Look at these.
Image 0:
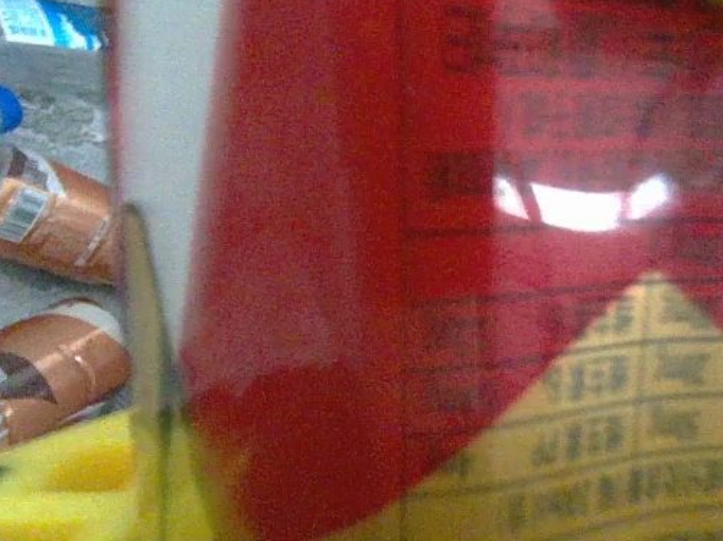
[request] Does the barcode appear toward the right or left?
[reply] left
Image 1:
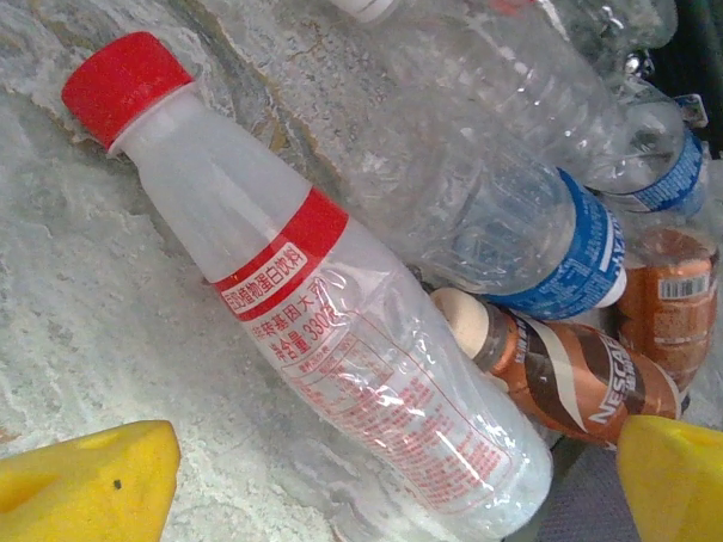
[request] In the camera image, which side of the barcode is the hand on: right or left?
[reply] left
